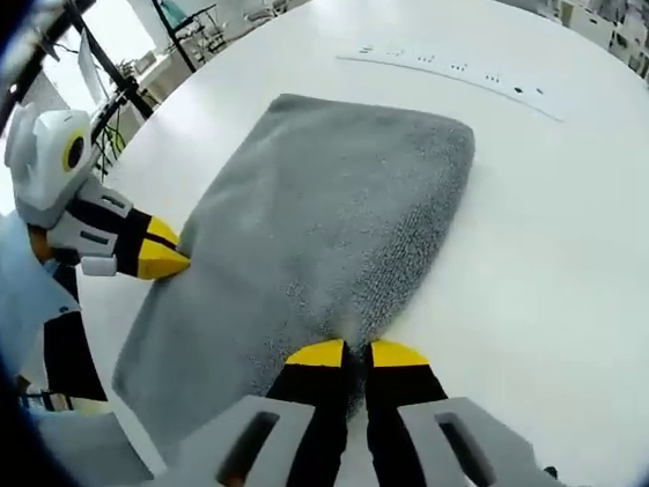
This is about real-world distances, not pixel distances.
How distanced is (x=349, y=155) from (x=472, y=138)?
0.280ft

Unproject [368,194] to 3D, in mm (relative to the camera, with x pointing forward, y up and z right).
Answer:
(140, 29, 26)

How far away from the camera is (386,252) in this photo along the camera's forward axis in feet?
0.40

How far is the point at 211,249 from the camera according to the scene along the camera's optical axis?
0.17 meters

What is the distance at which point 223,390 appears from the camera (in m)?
0.13

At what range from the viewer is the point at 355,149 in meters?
0.16

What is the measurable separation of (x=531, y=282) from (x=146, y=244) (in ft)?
0.87

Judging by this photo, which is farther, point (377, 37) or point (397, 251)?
point (377, 37)

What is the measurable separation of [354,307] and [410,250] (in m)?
0.04

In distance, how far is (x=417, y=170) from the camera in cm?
13.5

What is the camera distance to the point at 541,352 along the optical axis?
0.09 meters

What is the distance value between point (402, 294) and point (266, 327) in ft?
0.25

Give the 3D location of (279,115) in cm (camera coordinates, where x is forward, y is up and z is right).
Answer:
(21.3, 12.4, -4.7)

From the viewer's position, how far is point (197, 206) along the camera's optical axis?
198 mm

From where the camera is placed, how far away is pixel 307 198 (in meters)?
0.16

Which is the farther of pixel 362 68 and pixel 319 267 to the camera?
pixel 362 68

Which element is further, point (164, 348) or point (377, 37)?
point (377, 37)

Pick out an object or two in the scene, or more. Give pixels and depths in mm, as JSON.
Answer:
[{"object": "towel", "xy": [327, 216], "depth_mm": 145}]
